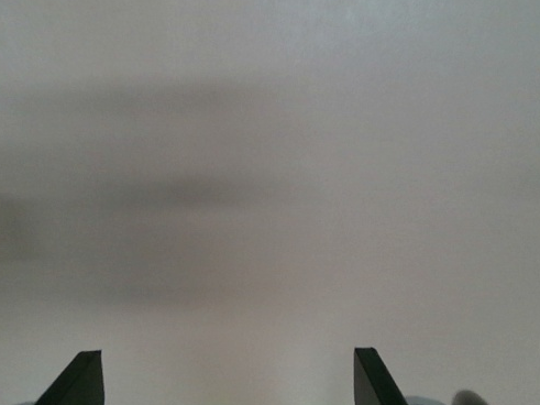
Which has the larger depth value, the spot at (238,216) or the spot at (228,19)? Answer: The spot at (238,216).
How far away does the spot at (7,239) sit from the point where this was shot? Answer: 532 mm.
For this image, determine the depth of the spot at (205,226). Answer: 525 mm.
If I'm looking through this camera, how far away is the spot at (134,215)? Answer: 520 mm.
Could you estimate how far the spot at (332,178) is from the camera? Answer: 504 mm.
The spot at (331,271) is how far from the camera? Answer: 546 mm.
